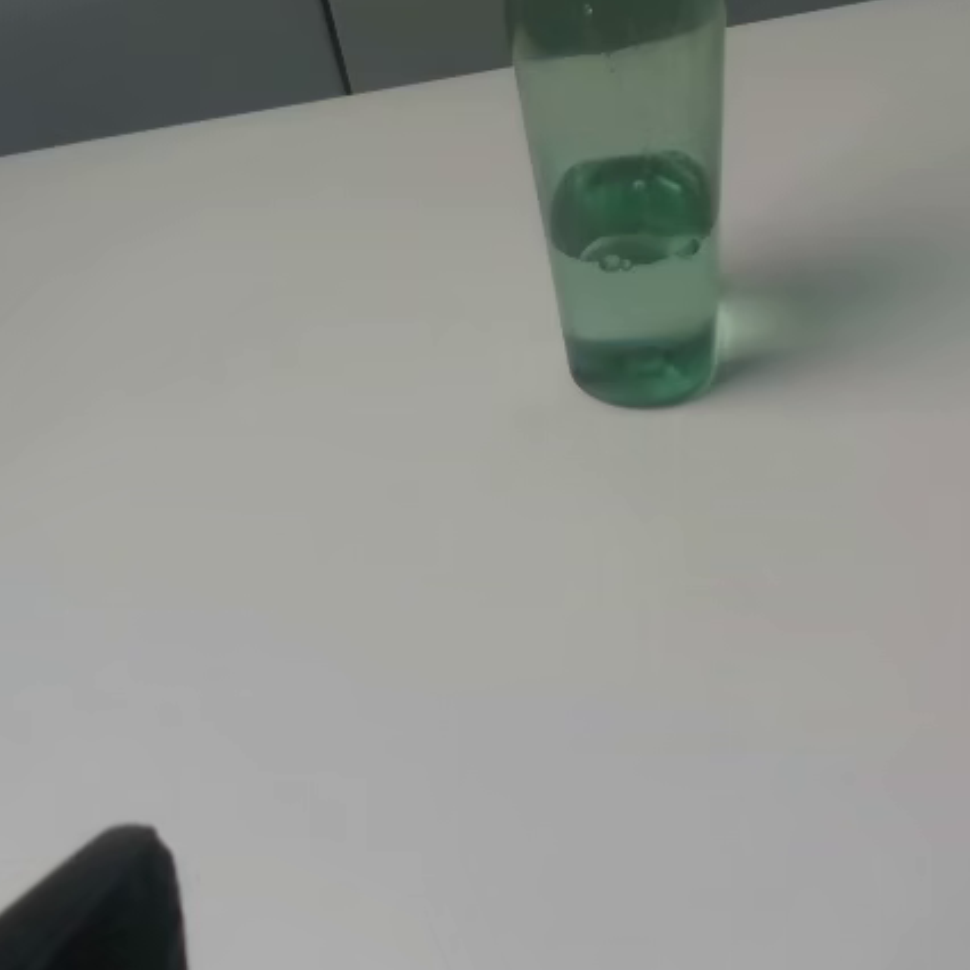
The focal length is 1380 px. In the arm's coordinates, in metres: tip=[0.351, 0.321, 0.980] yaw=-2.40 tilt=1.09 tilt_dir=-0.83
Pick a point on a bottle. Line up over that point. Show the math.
Bottle: pixel (618, 60)
Going straight down, the gripper lands: below the picture
Error right in the picture ≈ 0.011 m
Error up in the picture ≈ 0.302 m
Picture right, in the arm's axes = (cos(yaw), sin(yaw)) = (cos(-2.40), sin(-2.40)) = (-0.737, -0.675)
Picture up, in the arm's axes = (-sin(yaw), cos(yaw)) = (0.675, -0.737)
Move = error right × picture right + error up × picture up = 0.011 × (-0.737, -0.675) + 0.302 × (0.675, -0.737) = (0.196, -0.230) m
New position = tip + move = (0.351, 0.321) + (0.196, -0.230) = (0.547, 0.091) m
Length of the move = √(0.196² + (-0.230)²) = 0.302 m
Lined up before the move (within 0.02 m)? 0.302 ≥ 0.02, so no
